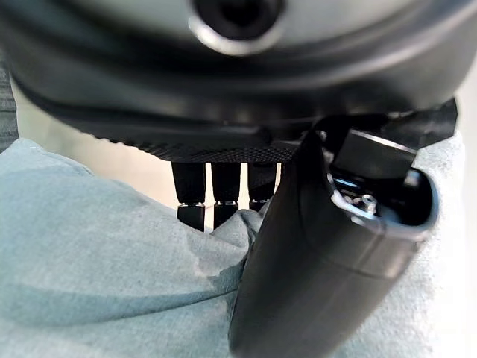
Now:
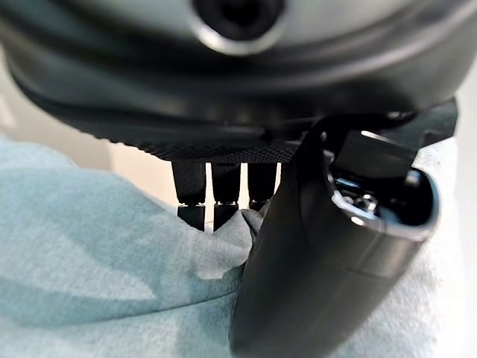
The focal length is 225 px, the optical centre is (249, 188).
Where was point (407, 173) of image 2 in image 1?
on the gripper
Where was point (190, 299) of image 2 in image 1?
moved
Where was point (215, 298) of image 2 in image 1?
moved
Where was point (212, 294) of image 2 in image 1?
moved
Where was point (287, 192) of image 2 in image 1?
on the gripper
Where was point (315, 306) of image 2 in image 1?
on the gripper
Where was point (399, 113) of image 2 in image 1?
on the gripper
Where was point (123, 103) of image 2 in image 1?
on the gripper
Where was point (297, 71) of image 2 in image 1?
on the gripper
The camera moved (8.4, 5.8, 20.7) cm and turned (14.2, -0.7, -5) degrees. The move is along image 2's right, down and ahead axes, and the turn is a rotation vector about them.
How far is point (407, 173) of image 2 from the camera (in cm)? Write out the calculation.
In image 1: it moves with the camera, so can't triangulate
Depth ≈ 6.1 cm
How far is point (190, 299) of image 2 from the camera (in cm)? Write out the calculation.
In image 1: it moved, so can't triangulate
Depth ≈ 7.7 cm
